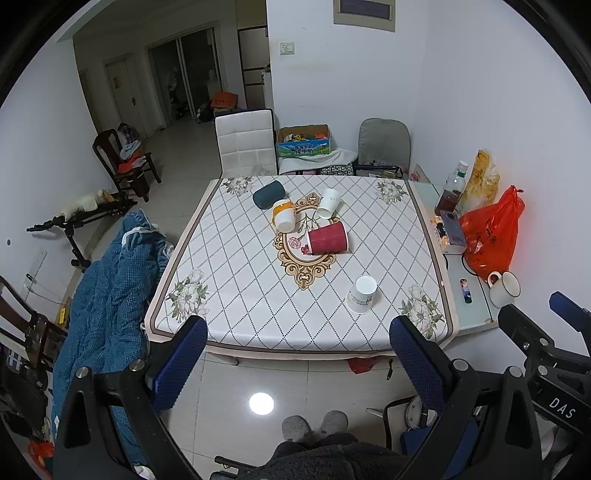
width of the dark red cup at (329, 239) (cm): 10.6
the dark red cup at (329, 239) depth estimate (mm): 630
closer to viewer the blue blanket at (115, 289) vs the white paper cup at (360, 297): white paper cup
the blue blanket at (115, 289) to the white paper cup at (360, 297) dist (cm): 115.2
